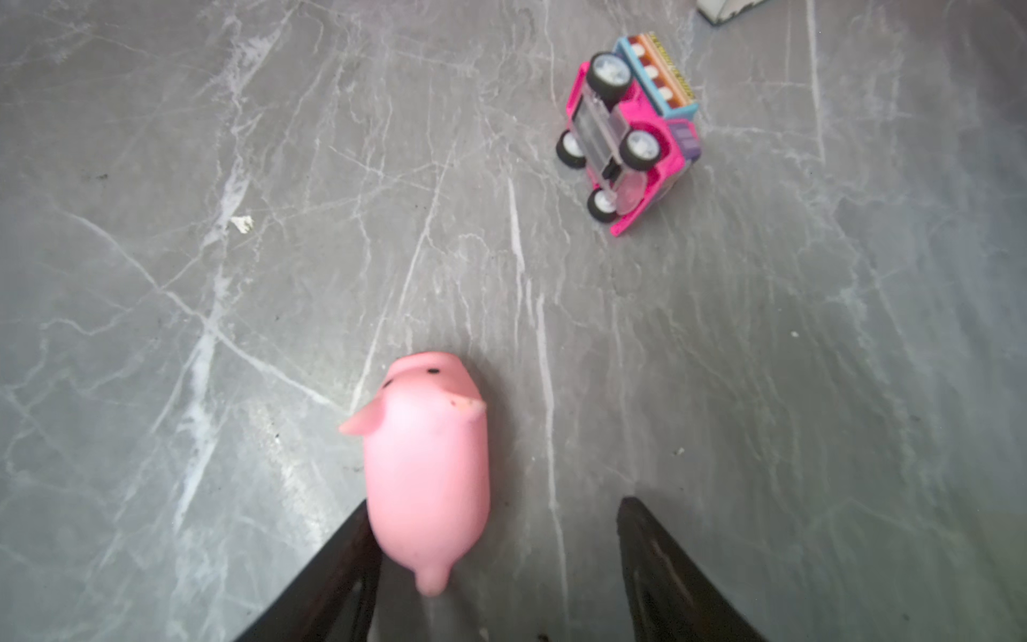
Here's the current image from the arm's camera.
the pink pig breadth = 3 cm
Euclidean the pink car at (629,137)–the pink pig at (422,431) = 9 cm
